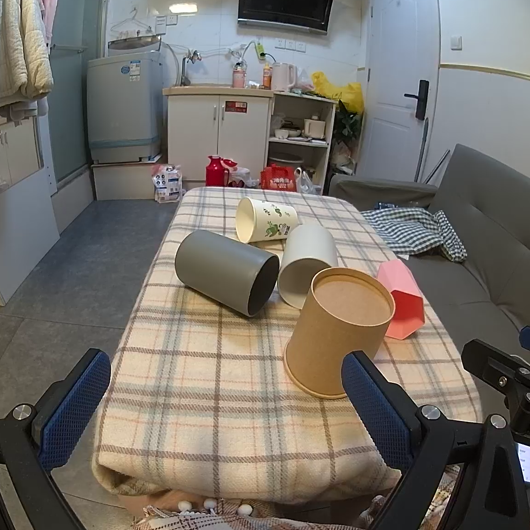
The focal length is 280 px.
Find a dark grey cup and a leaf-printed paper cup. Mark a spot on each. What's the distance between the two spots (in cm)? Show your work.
Dark grey cup: at (227, 272), depth ≈ 28.1 cm
Leaf-printed paper cup: at (265, 226), depth ≈ 40.7 cm
Difference in the image plane ≈ 8.7 cm
Depth difference = 40.7 - 28.1 = 12.6 cm
Total distance = √(difference in the image plane² + depth difference²) = √(8.7² + 12.6²) = 15.3 cm
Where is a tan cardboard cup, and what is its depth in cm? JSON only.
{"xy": [336, 330], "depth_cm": 18.9}
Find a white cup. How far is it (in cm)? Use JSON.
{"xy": [306, 258], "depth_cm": 28.6}
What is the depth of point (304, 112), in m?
1.88
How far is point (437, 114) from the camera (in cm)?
101.2
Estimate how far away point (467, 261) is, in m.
0.80
